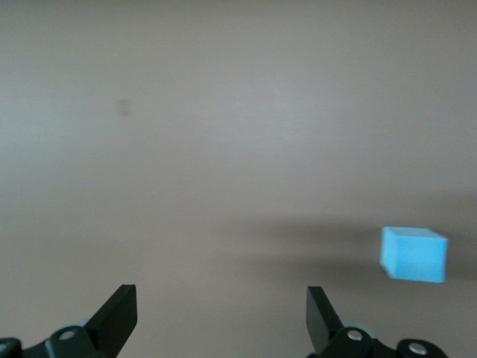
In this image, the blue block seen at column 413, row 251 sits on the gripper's right.
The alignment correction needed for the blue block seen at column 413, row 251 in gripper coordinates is 244 millimeters right and 51 millimeters down.
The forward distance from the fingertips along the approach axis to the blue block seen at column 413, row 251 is 221 millimeters.
